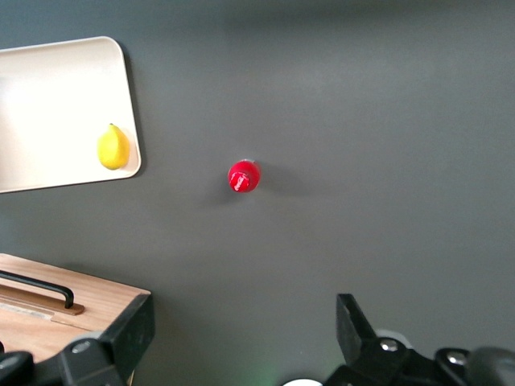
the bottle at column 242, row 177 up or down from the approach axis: Up.
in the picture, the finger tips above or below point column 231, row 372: Above.
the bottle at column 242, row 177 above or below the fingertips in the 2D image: Above.
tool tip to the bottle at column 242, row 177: 12.3 in.
